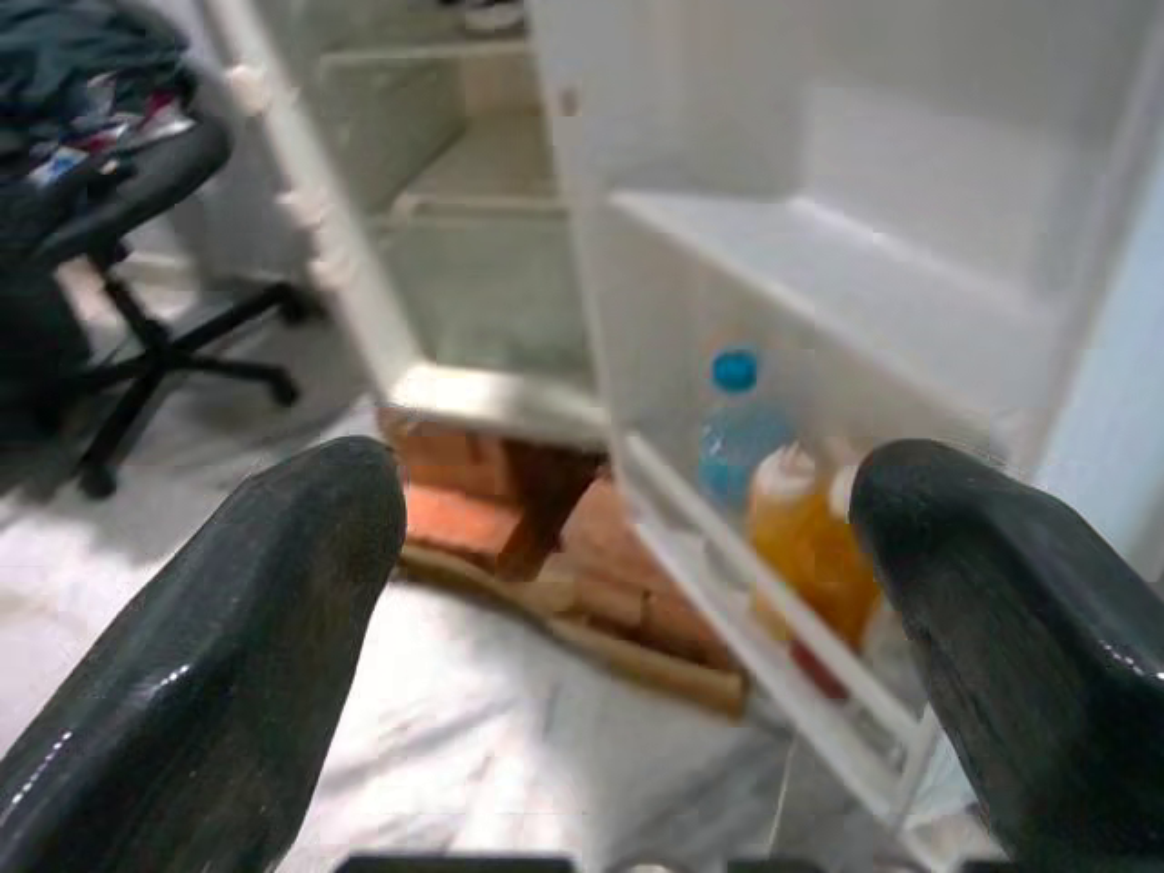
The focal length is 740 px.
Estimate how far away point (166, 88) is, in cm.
116.8
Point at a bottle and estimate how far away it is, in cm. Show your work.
Pixel: (746, 428)
Edges: (702, 425), (790, 439)
Apparent size = sqrt((790 - 702)^2 + (439 - 425)^2) = 89 px
True size ≈ 6.3 cm
Distance = focal length * true size / apparent size = 740 * 6.3 / 89 = 52.4 cm
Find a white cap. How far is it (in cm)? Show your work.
Pixel: (786, 477)
Edges: (755, 472), (815, 472)
Apparent size = 815 - 755 = 60 px
True size ≈ 4.0 cm
Distance = focal length * true size / apparent size = 740 * 4.0 / 60 = 49.3 cm
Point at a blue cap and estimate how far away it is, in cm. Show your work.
Pixel: (733, 368)
Edges: (712, 371), (757, 371)
Apparent size = 757 - 712 = 45 px
True size ≈ 3.0 cm
Distance = focal length * true size / apparent size = 740 * 3.0 / 45 = 49.3 cm
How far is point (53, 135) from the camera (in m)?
1.062
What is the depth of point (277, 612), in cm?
6.5
